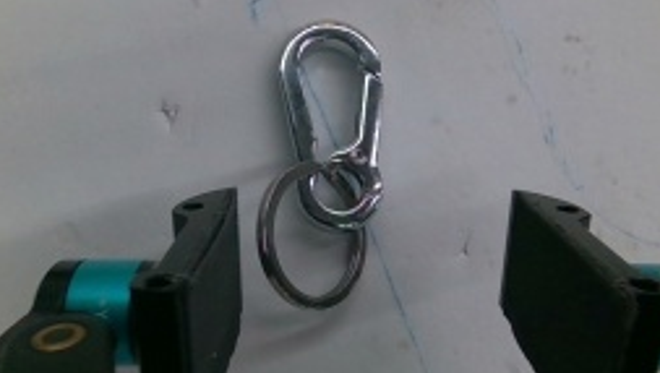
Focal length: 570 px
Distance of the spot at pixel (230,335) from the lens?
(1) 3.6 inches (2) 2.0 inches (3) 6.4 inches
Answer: (1) 3.6 inches
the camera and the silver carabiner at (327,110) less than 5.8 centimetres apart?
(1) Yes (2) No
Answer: (2) No
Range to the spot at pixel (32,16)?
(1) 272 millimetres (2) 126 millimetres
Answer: (2) 126 millimetres
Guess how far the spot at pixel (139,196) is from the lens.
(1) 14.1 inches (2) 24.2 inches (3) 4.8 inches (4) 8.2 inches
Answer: (3) 4.8 inches
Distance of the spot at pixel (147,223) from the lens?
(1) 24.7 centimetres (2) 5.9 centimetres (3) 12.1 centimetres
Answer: (3) 12.1 centimetres
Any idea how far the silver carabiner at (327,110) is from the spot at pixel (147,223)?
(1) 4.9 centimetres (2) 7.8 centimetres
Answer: (1) 4.9 centimetres
